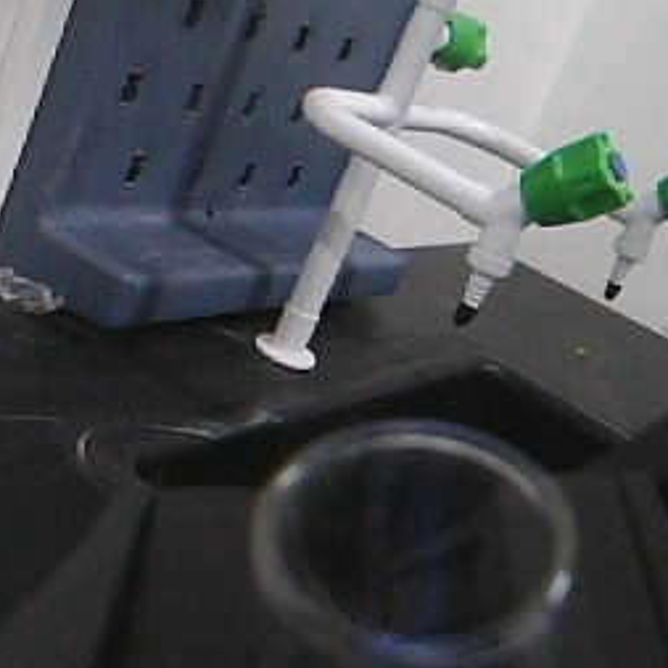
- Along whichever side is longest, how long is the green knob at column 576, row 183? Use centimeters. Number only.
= 5.6
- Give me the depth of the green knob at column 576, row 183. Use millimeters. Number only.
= 659
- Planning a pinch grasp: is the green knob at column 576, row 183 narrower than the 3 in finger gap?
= Yes.
